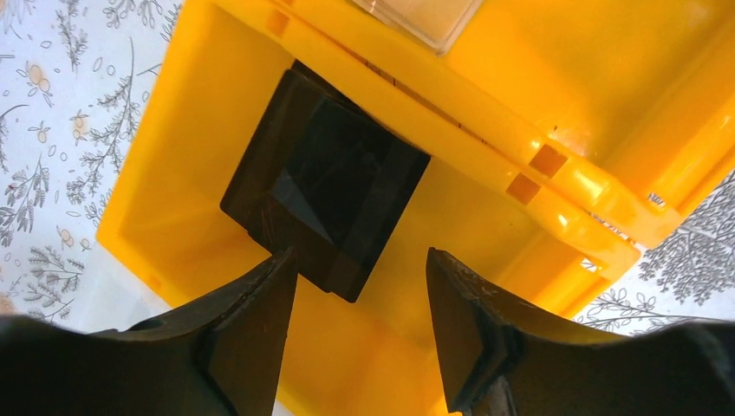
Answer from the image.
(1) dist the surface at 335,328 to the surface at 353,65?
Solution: 121 millimetres.
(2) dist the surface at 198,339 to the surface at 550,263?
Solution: 131 millimetres.
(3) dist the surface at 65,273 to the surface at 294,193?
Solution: 230 millimetres.
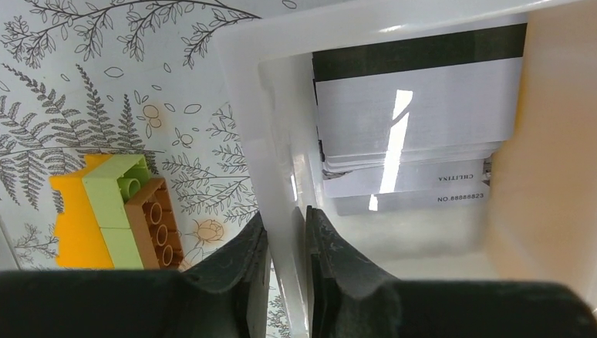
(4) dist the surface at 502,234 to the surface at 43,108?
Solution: 276 millimetres.
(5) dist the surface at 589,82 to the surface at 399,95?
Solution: 72 millimetres.
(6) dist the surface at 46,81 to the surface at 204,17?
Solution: 100 millimetres.
